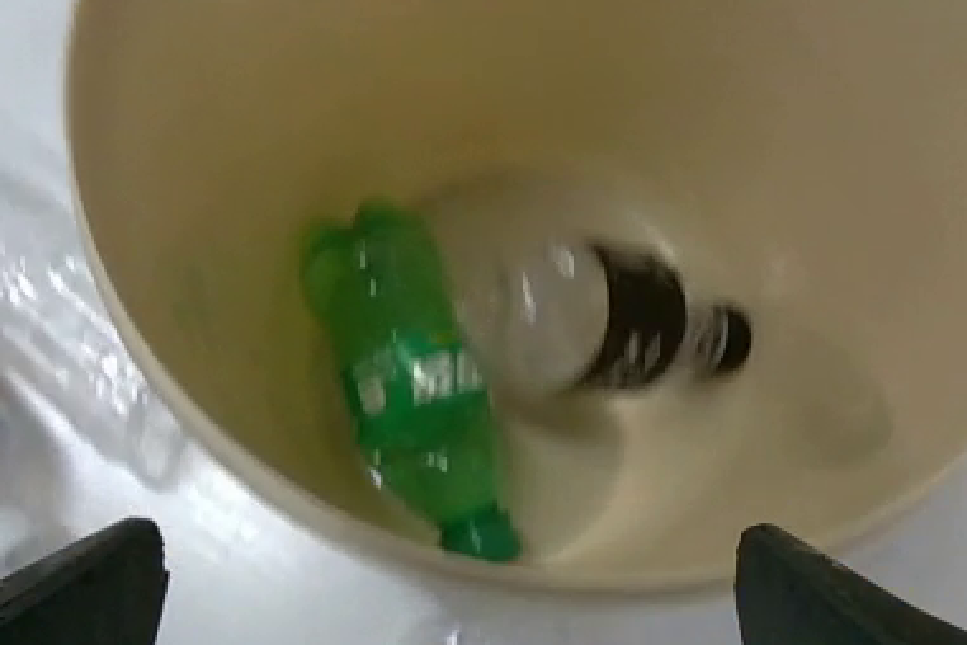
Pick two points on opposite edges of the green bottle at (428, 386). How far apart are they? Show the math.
Real size ≈ 5.3 cm
Edges: (348, 414), (477, 369)
Size in pixels = √((477 − 348)² + (414 − 369)²) = 137 px
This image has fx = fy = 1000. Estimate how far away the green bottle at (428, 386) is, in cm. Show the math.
Distance from the camera = focal length × real size ÷ size in pixels = 1000 × 5.3 ÷ 137 = 38.7 cm
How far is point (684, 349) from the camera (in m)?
0.40
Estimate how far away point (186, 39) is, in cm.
26.5
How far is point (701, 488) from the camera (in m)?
0.43
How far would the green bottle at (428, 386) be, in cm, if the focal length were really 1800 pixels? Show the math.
Distance from the camera = focal length × real size ÷ size in pixels = 1800 × 5.3 ÷ 137 = 69.6 cm
